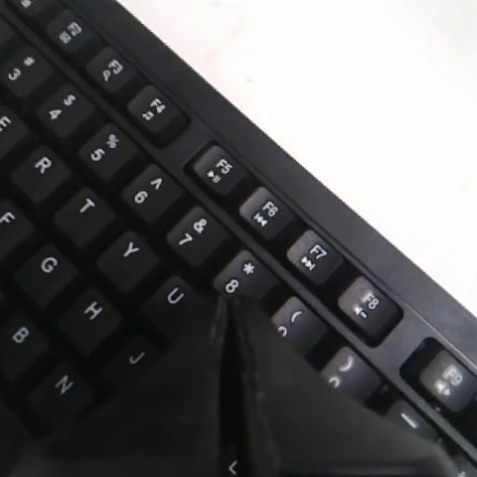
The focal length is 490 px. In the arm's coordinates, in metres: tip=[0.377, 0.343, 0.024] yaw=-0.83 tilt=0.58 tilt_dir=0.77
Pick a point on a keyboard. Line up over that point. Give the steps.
Keyboard: at (87, 189)
Spot straight below the gripper: (226, 352)
Gap right in the image ≈ -0.042 m
Gap up in the image ≈ 0.047 m
Image right, in the arm's axes = (cos(yaw), sin(yaw)) = (cos(-0.83), sin(-0.83)) = (0.675, -0.738)
Image up, in the arm's axes = (-sin(yaw), cos(yaw)) = (0.738, 0.675)
Move = gap right * image right + gap up * image up = -0.042 * (0.675, -0.738) + 0.047 * (0.738, 0.675) = (0.006, 0.063) m
Target = tip + move = (0.377, 0.343) + (0.006, 0.063) = (0.383, 0.406) m
Distance to move = sqrt(0.006^2 + 0.063^2) = 0.063 m
Lined up before the move (within 0.02 m)? 0.063 >= 0.02, so no
